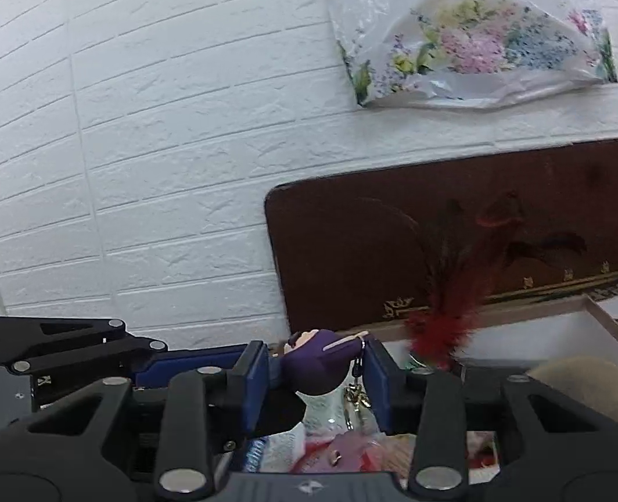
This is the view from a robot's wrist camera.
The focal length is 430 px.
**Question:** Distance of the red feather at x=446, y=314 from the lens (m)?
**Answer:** ~0.308 meters.

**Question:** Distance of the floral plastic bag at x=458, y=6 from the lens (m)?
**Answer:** ~0.458 meters.

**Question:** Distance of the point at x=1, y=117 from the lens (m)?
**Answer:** ~0.613 meters.

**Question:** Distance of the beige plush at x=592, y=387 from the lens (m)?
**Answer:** ~0.167 meters.

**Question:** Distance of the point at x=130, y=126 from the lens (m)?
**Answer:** ~0.593 meters.

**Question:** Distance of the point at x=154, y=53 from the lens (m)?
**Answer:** ~0.565 meters.

